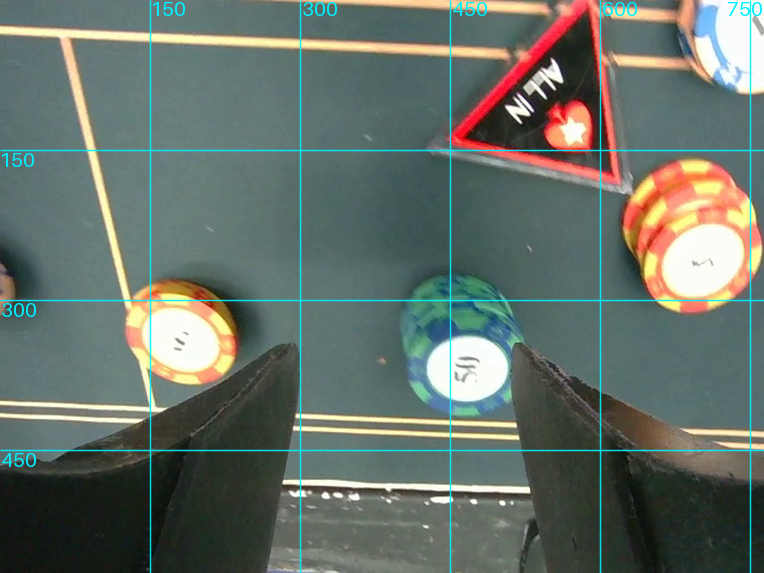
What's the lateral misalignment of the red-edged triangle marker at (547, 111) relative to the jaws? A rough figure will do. 46 mm to the right.
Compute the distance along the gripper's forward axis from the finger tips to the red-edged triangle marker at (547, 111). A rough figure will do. 70 mm.
